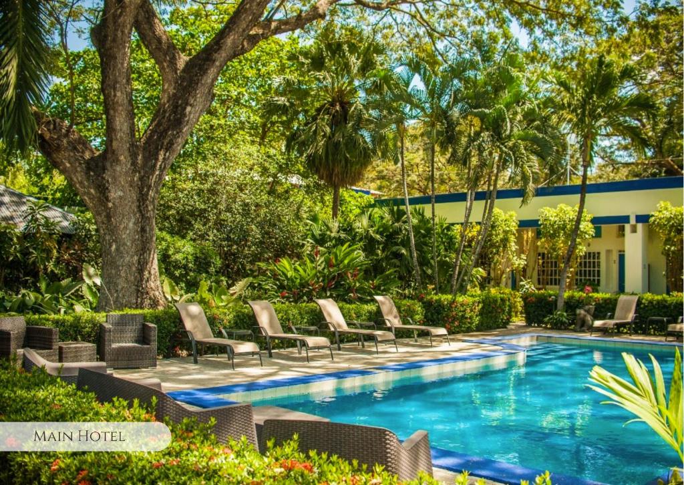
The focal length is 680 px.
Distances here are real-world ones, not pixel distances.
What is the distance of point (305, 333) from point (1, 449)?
10155mm

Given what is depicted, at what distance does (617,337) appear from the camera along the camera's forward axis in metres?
16.5

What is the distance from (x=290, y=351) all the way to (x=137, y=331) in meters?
3.29

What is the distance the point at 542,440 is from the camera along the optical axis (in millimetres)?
7859

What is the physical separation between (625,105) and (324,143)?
817cm

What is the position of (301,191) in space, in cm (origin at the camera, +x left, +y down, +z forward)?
(137, -174, 2320)

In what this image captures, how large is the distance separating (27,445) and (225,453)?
43.8 inches

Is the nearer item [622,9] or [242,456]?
[242,456]

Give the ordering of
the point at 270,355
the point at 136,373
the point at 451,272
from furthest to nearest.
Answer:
the point at 451,272
the point at 270,355
the point at 136,373

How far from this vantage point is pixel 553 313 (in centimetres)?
1866

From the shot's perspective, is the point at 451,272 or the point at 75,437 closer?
the point at 75,437

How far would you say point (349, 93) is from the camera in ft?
66.8

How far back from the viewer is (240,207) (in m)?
17.6

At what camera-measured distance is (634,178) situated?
1438 inches

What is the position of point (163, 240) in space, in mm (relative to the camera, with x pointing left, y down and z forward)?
(4313, -40, 16484)

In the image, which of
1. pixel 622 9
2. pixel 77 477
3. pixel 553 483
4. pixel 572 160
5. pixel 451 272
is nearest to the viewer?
pixel 77 477

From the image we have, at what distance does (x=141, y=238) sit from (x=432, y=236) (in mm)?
8320

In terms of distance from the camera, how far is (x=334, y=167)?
66.1 ft

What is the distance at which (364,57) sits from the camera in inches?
762

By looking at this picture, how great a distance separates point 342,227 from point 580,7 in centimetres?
780

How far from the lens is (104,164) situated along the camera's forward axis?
12.3 m

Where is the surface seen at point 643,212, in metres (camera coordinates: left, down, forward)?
(-9.34, -0.92, 21.14)
